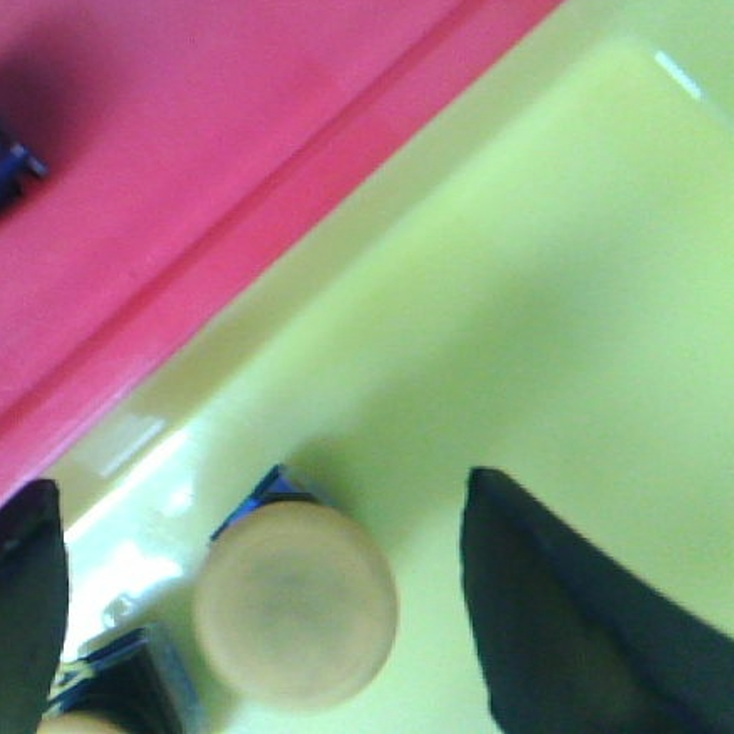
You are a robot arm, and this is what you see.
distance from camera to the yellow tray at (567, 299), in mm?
229
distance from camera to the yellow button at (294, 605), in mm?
154
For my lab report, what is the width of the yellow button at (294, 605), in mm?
38
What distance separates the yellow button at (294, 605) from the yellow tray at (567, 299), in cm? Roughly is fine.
12
